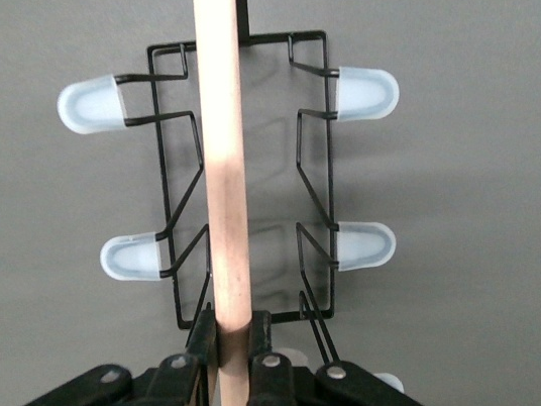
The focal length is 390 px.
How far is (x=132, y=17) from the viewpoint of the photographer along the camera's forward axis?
0.924 ft

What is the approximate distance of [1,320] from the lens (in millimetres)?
326

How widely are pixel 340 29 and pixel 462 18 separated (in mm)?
91

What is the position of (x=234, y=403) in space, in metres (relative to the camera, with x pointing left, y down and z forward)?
(0.014, 0.077, 0.149)

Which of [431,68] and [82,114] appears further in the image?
[431,68]

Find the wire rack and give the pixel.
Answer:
[170, 189]

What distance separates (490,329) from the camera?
1.130 feet

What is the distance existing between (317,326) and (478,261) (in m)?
0.147

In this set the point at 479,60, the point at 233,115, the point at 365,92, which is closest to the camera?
the point at 233,115

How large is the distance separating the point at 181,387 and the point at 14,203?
10.82 inches

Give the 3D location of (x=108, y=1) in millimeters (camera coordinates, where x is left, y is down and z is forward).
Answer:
(118, -146, 279)

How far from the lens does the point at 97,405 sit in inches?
3.94

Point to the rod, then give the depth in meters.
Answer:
[222,159], 0.130 meters

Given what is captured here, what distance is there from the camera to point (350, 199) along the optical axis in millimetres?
316

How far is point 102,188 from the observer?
307mm

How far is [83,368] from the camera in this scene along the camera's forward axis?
338 mm

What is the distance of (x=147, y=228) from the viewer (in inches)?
12.38

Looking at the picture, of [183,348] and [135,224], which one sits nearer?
[135,224]

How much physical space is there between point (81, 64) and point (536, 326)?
17.09 inches
